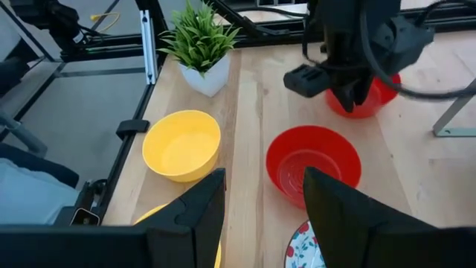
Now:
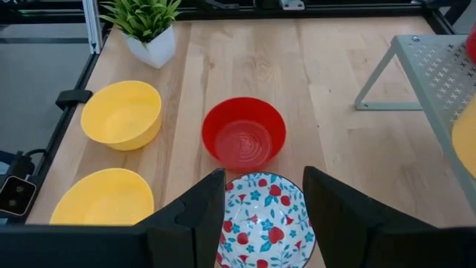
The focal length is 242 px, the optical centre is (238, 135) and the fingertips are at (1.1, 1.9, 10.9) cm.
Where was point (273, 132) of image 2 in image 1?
[342, 163]
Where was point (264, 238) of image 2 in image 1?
out of view
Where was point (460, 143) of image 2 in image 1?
out of view
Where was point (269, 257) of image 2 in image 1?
out of view
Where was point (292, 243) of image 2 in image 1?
out of view
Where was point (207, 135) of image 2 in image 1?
[270, 166]
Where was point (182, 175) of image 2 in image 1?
[244, 210]
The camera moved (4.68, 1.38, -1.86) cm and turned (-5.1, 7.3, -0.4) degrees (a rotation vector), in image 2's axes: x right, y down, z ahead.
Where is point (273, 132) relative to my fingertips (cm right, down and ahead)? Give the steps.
Match in image 1: (342, 163)
Lens distortion: small
Corrected for the turn = (342, 163) rotated by (5.1, -7.3, 0.4) degrees = (307, 141)
Disparity in x = 307 - 273 = 34 px
Pixels from centre = 307 - 238 = 69 px
Depth = (focal length · move right - pixels from centre · move ahead) / disparity = (242 · 4.68 - 69 · (-1.86)) / 34 = (1132.56 - (-128.34)) / 34 = 1260.9 / 34 = 37.1 cm
Right of the camera = (x - centre x) · depth / focal length = (273 - 238) · 37.1 / 242 = 5.4 cm
Down from the camera = (y - centre y) · depth / focal length = (132 - 135) · 37.1 / 242 = -0.5 cm
Offset = (right, down, depth) - fingertips = (5.4, -0.5, 37.1) - (1.1, 1.9, 10.9) = (4.3, -2.4, 26.2) cm
Between the fingers? no
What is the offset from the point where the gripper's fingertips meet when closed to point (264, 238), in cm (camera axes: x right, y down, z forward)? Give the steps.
Match in image 1: out of view, so can't triangulate
Depth ≈ 29.7 cm
Right of the camera = (x - centre x) · depth / focal length = (264 - 238) · 29.7 / 242 = 3.2 cm
Down from the camera = (y - centre y) · depth / focal length = (238 - 135) · 29.7 / 242 = 12.6 cm
Offset = (right, down, depth) - fingertips = (3.2, 12.6, 29.7) - (1.1, 1.9, 10.9) = (2.1, 10.7, 18.8) cm
Between the fingers? no
